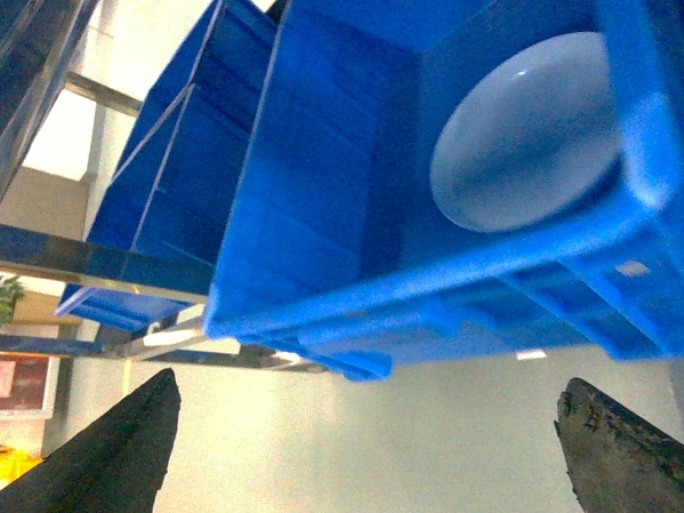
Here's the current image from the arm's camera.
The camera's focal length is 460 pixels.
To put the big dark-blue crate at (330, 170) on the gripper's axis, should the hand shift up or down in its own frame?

down

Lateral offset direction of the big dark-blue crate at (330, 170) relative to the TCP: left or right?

left

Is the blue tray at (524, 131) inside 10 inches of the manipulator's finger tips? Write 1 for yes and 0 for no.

0

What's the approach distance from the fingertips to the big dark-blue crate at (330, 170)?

16.6 inches

